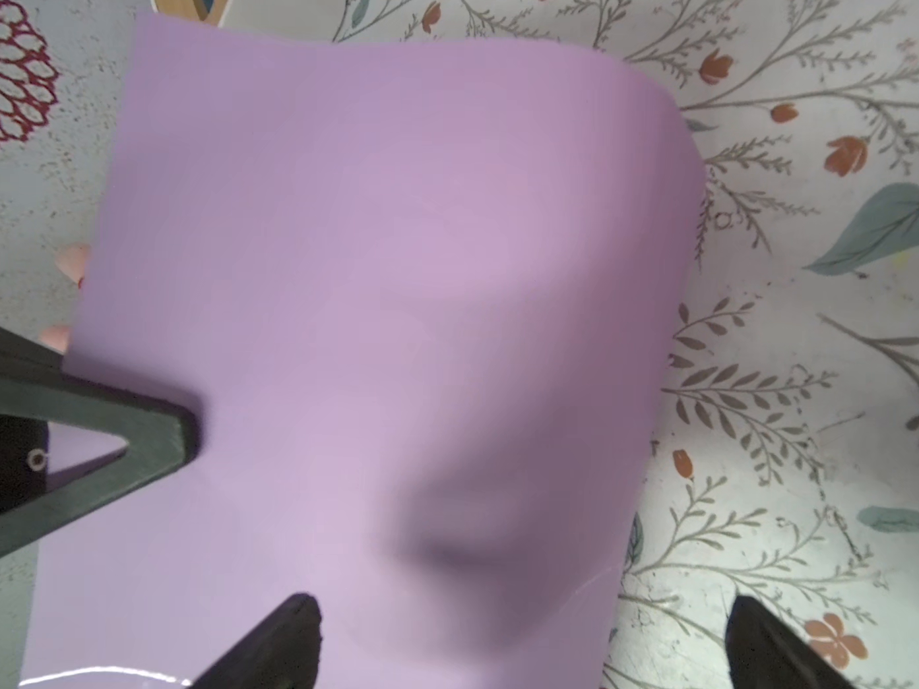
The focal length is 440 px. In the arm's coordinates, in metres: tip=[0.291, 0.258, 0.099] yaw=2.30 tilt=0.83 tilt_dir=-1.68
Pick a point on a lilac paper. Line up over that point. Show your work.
Lilac paper: pixel (374, 291)
Going straight down, the gripper lands at: (660, 544)
Offset right in the picture ≈ -0.044 m
Offset up in the picture ≈ 0.073 m
Picture right, in the arm's axes = (cos(yaw), sin(yaw)) = (cos(2.30), sin(2.30)) = (-0.666, 0.746)
Picture up, in the arm's axes = (-sin(yaw), cos(yaw)) = (-0.746, -0.666)
Move = offset right × picture right + offset up × picture up = -0.044 × (-0.666, 0.746) + 0.073 × (-0.746, -0.666) = (-0.025, -0.081) m
Target = tip + move = (0.291, 0.258) + (-0.025, -0.081) = (0.266, 0.177) m
Distance to move = √((-0.025)² + (-0.081)²) = 0.085 m
Already lined up (within 0.02 m)? 0.085 ≥ 0.02, so no
